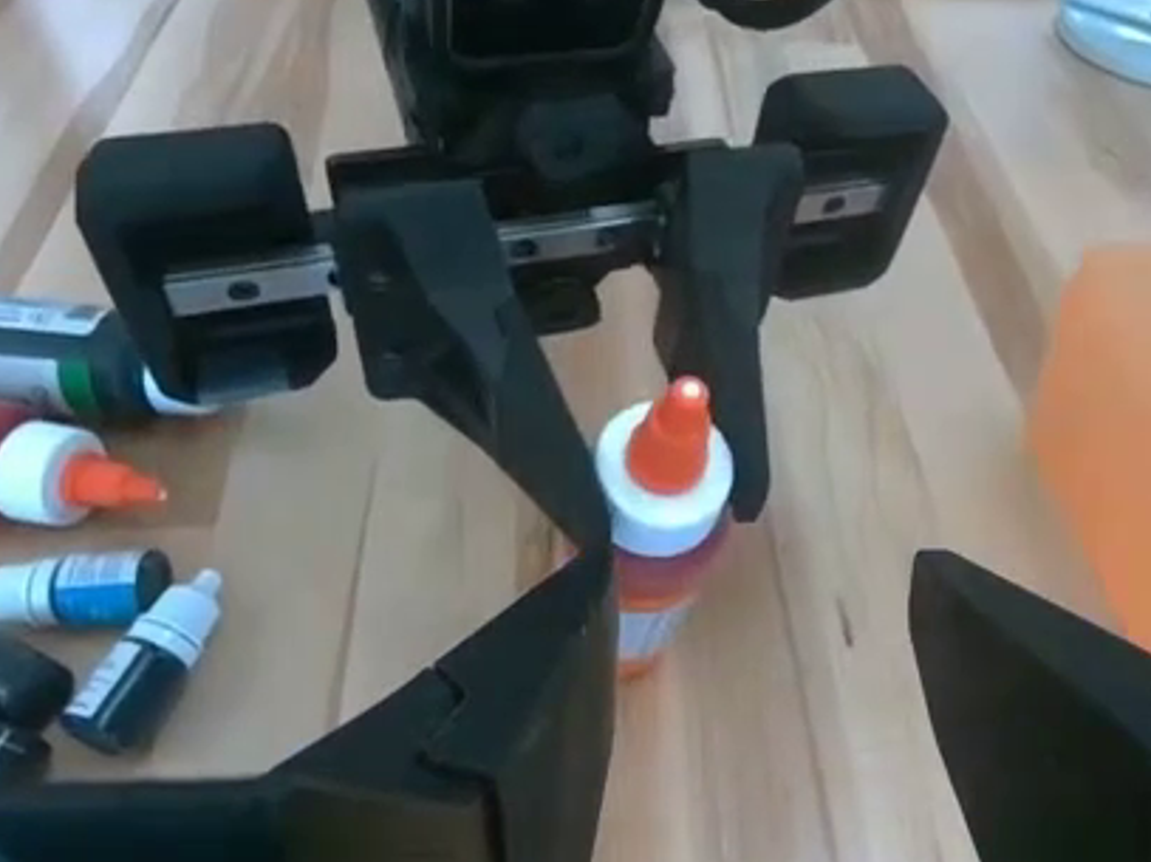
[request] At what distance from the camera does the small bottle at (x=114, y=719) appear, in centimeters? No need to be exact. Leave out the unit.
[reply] 21
